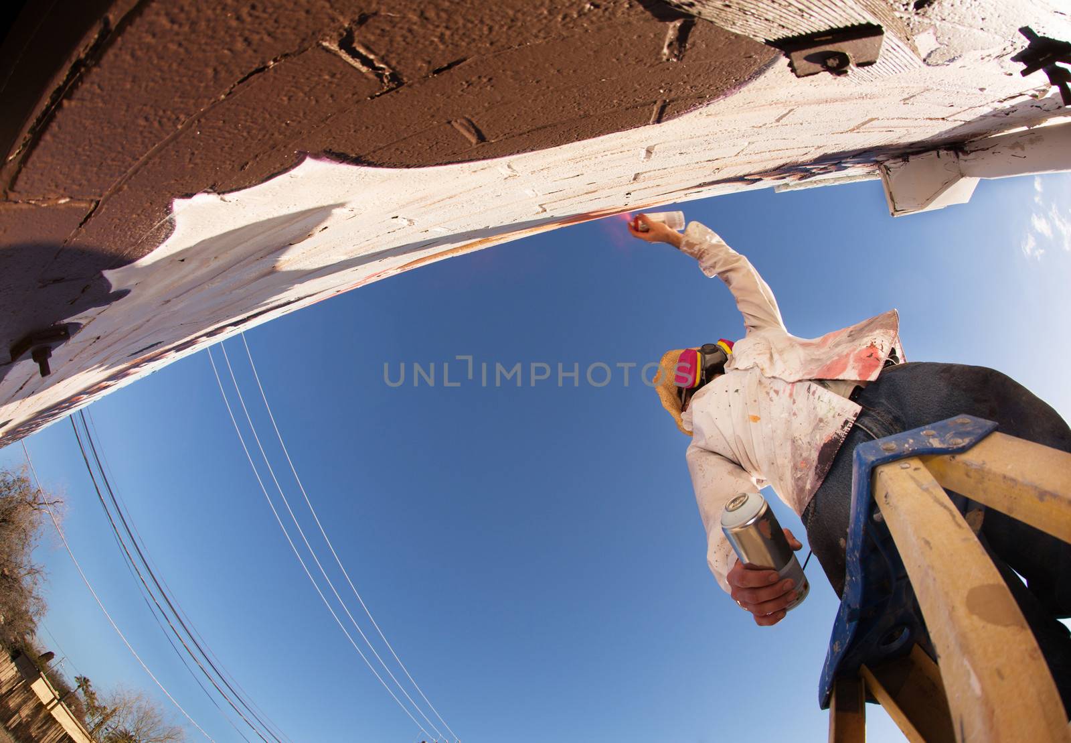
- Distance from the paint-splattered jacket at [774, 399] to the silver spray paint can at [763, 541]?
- 331 mm.
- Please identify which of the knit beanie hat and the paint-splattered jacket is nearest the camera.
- The paint-splattered jacket.
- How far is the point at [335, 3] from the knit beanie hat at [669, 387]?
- 1102 mm.
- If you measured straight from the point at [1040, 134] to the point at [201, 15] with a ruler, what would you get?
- 1641 mm.
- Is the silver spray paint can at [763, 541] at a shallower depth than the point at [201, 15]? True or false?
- False.
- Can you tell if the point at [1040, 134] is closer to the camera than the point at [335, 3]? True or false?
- False.
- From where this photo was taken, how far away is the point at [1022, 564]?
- 868 mm.
